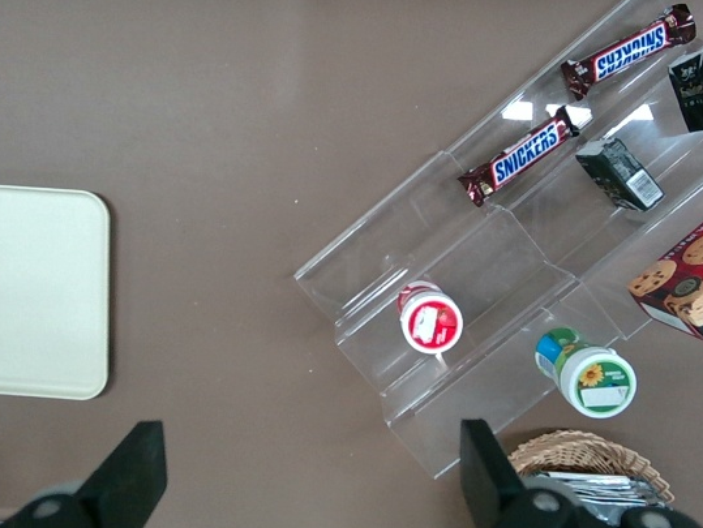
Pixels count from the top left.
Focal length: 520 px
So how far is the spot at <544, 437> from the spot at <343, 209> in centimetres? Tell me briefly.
The distance is about 35.7 cm.
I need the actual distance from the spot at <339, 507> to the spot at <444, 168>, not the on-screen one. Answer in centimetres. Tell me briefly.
About 43.8 cm.
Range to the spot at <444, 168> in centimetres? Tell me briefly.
That's 58.8 cm.
